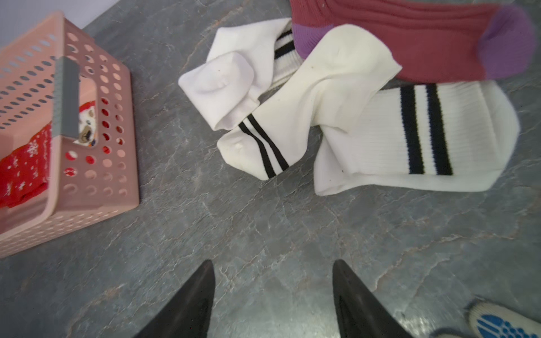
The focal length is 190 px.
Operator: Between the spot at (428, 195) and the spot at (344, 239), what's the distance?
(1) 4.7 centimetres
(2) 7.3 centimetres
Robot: (2) 7.3 centimetres
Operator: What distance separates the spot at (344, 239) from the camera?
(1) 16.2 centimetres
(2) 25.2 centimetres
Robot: (1) 16.2 centimetres
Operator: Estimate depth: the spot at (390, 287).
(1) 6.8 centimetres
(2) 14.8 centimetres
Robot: (2) 14.8 centimetres
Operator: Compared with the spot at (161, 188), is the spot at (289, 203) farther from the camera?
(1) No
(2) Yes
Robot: (1) No
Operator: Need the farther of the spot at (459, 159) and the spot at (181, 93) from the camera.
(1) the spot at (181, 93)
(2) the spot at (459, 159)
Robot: (1) the spot at (181, 93)
